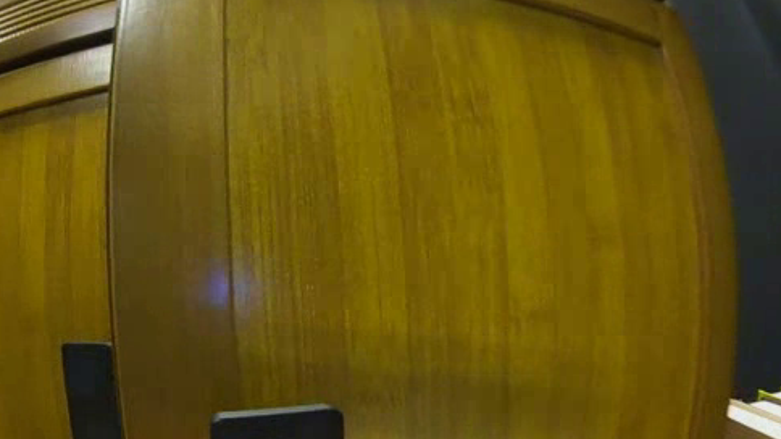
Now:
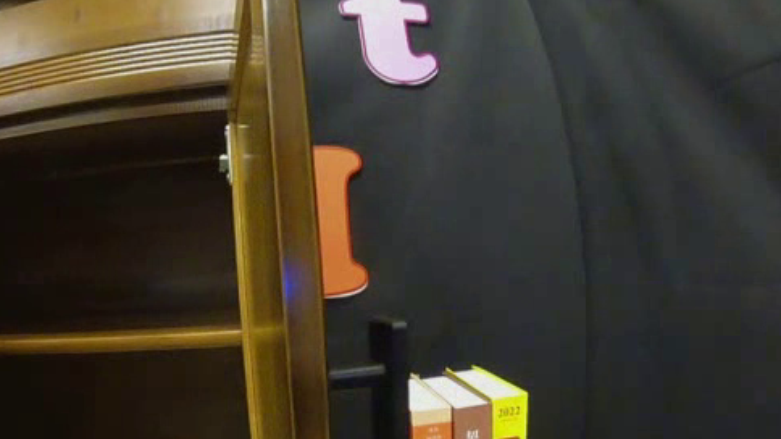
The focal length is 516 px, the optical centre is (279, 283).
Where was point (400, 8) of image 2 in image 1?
out of view
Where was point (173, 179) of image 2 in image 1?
hidden
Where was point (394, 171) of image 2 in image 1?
hidden
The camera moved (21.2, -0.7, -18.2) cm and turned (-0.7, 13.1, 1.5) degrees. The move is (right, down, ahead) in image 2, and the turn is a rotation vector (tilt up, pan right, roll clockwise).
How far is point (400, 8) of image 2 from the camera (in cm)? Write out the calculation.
Same point in image 1: out of view, so can't triangulate
Estimated depth ≈ 97.3 cm
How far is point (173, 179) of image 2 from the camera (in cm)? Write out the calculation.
Same point in image 1: hidden, so can't triangulate
Estimated depth ≈ 74.9 cm
